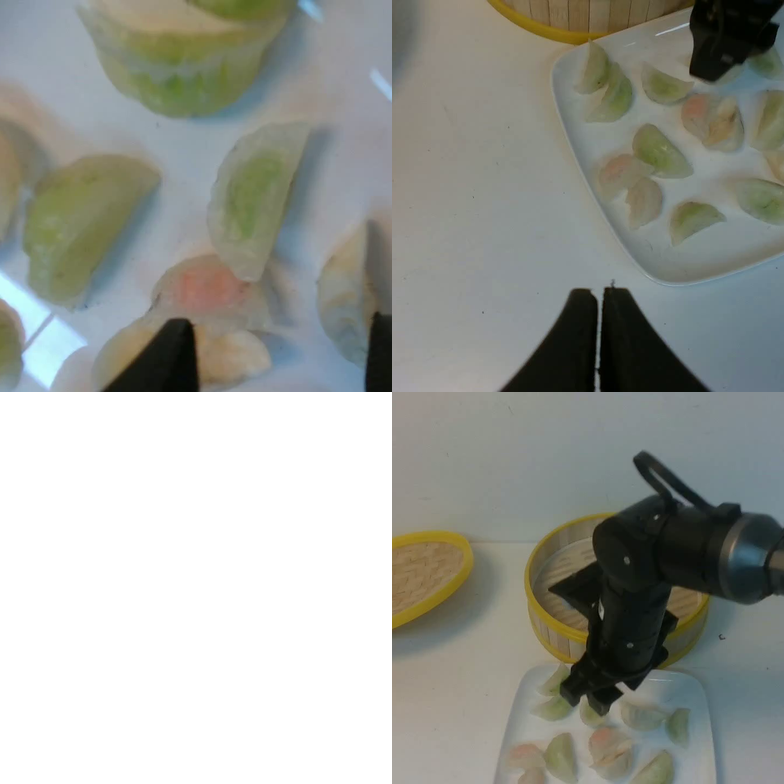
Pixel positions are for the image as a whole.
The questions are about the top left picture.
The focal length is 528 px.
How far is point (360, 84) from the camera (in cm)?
16.2
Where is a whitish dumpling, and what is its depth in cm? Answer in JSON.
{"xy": [345, 297], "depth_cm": 18.0}
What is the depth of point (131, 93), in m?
0.159
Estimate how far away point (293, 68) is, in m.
0.160
